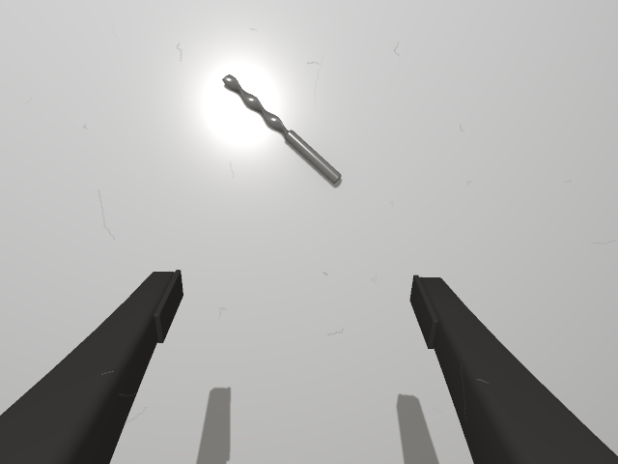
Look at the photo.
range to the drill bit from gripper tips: 116 mm
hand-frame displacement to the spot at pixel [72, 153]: 118 mm to the left; 11 mm up; 109 mm forward
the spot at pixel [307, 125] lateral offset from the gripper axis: 4 mm to the right
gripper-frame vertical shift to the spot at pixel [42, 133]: 20 mm up
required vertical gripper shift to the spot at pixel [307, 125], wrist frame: 23 mm up
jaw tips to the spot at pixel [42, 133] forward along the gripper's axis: 113 mm
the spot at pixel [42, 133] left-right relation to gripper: left
